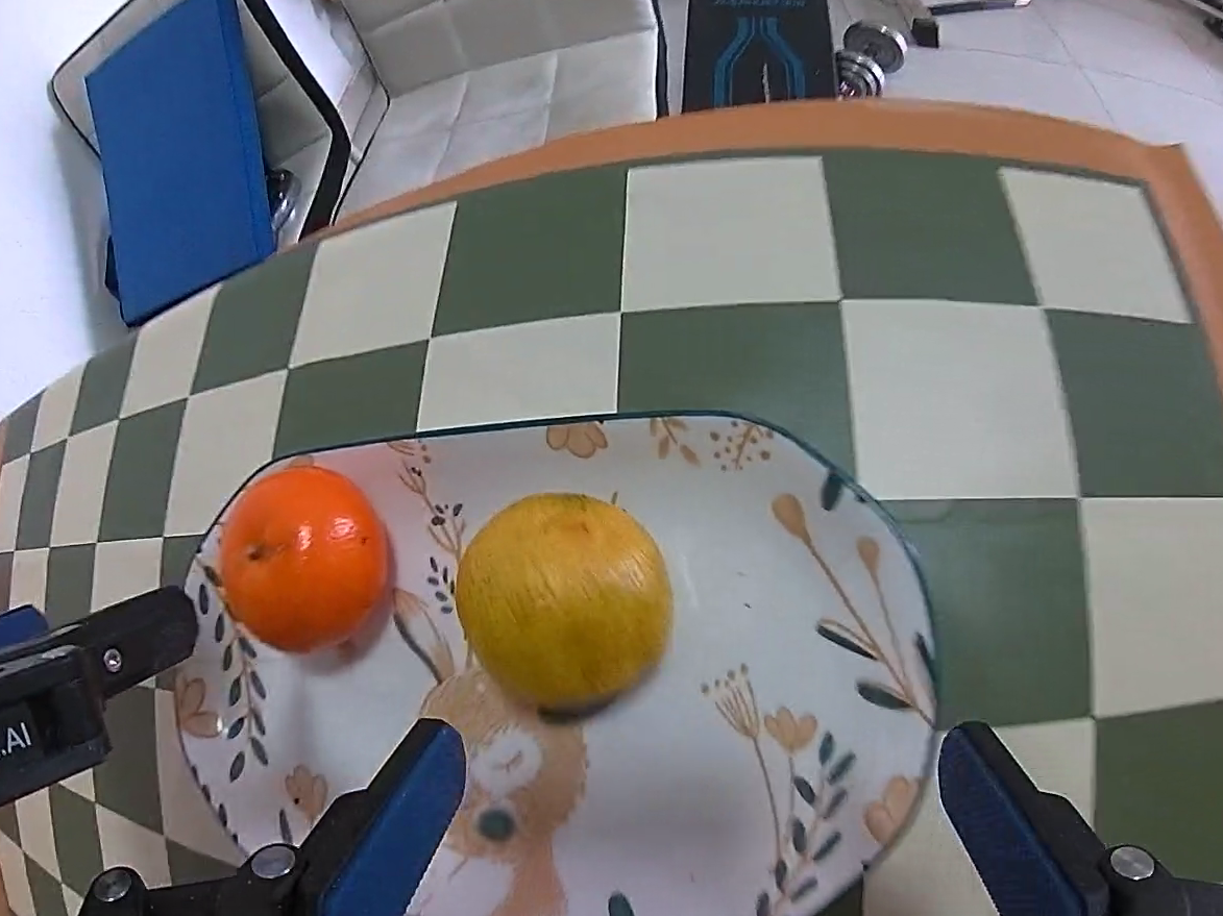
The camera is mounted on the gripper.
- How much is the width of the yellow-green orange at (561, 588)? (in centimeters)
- I'd put it at 5.2 cm.
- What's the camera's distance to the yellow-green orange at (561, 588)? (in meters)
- About 0.148 m from the camera.
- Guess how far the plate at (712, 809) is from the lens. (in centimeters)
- Roughly 18.0 cm.
